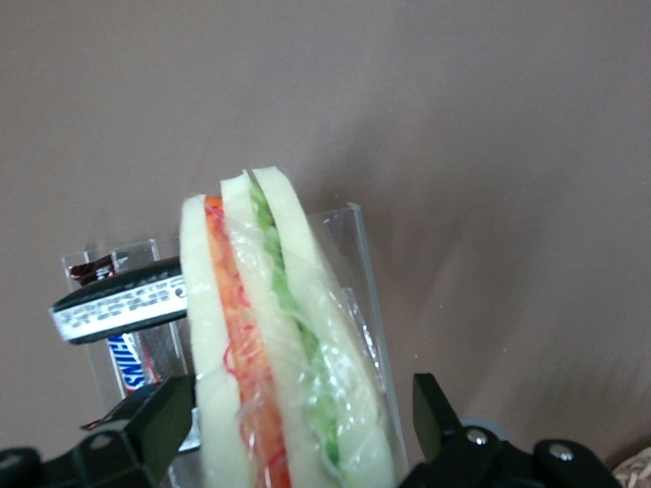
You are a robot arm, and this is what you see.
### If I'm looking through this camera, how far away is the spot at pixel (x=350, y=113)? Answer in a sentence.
That's 31.4 cm.

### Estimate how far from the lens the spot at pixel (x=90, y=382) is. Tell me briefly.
Somewhere near 35.6 cm.

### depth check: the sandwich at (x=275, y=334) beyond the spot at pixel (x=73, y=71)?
No.

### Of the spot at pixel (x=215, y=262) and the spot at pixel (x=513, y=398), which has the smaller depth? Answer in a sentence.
The spot at pixel (x=215, y=262) is nearer.

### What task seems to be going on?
Picking up or placing a sandwich

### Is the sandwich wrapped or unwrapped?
Wrapped

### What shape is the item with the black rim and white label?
It looks like a flat, round disc or short cylinder seen from the side.

